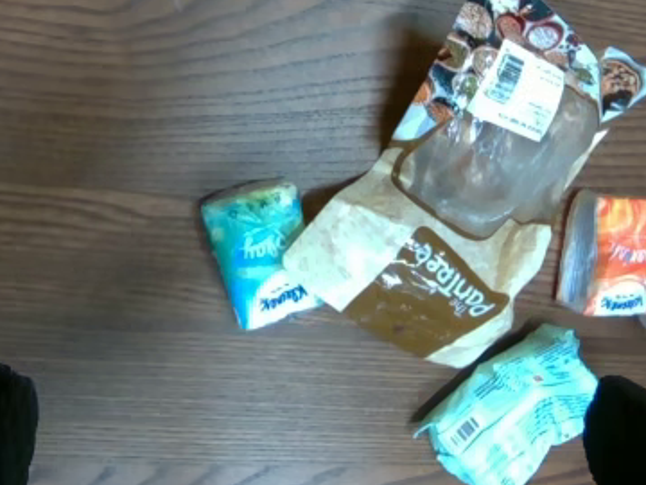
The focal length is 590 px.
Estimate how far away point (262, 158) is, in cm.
33.9
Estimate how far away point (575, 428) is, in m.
0.362
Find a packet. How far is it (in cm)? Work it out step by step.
Pixel: (512, 414)
Edge pixels: (451, 472), (577, 355)
Size in pixels = √((577 - 451)² + (472 - 355)²) = 172 px
Actual size ≈ 11.0 cm
Depth = focal length × actual size / size in pixels = 590 × 11.0 / 172 = 37.7 cm
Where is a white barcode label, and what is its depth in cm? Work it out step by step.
Pixel: (515, 99)
Edge pixels: (503, 127), (538, 58)
Size in pixels = √((538 - 503)² + (127 - 58)²) = 77 px
Actual size ≈ 3.8 cm
Depth = focal length × actual size / size in pixels = 590 × 3.8 / 77 = 29.1 cm
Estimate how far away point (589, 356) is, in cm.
39.1
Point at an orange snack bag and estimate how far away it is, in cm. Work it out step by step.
Pixel: (612, 243)
Edge pixels: (603, 315), (619, 198)
Size in pixels = √((619 - 603)² + (315 - 198)²) = 118 px
Actual size ≈ 7.3 cm
Depth = focal length × actual size / size in pixels = 590 × 7.3 / 118 = 36.5 cm
